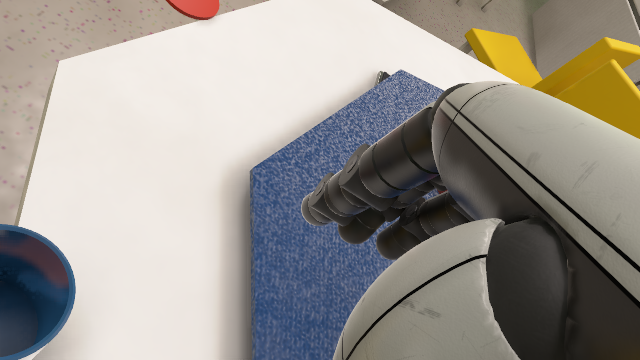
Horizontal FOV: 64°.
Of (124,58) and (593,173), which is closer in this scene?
(593,173)

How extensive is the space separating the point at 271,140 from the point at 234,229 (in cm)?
15.1

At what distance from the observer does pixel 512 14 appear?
12.929 ft

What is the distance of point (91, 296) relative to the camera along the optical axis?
45.2 centimetres

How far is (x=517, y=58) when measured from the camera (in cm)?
228.1

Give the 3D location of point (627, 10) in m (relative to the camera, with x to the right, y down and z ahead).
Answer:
(1.868, -1.030, 3.134)

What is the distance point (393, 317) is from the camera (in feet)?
0.353

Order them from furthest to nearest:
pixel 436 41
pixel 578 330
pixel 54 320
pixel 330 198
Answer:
pixel 436 41
pixel 54 320
pixel 330 198
pixel 578 330

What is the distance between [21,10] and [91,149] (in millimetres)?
1159

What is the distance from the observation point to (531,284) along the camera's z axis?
94 millimetres

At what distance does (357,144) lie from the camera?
0.725m

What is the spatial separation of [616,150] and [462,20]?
11.301ft

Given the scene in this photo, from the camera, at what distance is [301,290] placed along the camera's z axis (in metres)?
0.547

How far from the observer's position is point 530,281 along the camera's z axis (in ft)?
0.310

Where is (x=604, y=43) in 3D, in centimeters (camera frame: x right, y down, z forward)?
(98.9, -47.4, 179.2)

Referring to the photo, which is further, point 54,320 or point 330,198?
point 54,320

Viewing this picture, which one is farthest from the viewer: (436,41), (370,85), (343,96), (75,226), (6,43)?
(6,43)

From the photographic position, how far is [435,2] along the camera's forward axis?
10.377 feet

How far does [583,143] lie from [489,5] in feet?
12.460

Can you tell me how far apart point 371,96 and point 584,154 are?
71.3cm

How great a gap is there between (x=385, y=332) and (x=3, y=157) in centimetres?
132.8

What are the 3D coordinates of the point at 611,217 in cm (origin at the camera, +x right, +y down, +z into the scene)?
(5.0, 0.6, 8.8)

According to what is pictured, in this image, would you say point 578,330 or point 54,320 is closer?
point 578,330
